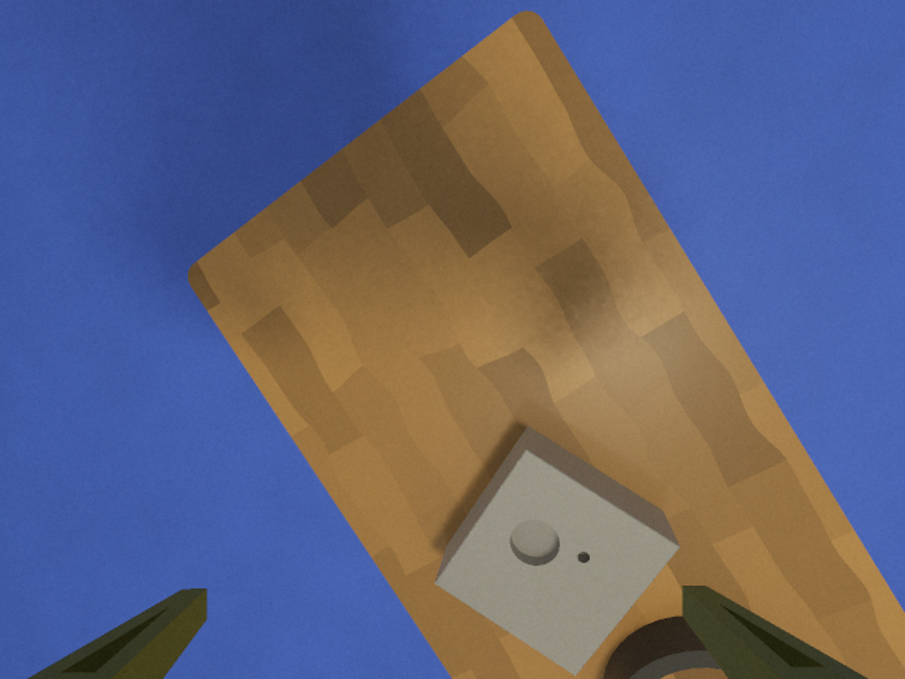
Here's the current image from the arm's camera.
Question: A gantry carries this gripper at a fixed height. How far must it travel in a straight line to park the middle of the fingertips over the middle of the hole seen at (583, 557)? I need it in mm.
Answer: 77

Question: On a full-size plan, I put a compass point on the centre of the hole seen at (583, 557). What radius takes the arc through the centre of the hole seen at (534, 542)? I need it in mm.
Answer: 22

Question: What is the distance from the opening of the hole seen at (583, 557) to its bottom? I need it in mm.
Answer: 7

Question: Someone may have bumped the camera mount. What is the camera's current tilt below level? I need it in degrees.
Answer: 77

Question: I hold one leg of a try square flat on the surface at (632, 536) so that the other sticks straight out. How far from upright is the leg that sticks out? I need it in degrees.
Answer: 0

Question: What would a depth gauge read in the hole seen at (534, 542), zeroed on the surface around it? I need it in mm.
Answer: 7

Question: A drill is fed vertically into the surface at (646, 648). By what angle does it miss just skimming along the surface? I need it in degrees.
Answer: 0

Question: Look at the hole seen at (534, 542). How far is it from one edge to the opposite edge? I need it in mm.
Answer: 23

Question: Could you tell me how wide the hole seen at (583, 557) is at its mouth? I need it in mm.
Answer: 5

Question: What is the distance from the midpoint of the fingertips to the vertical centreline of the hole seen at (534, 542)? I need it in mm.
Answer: 64

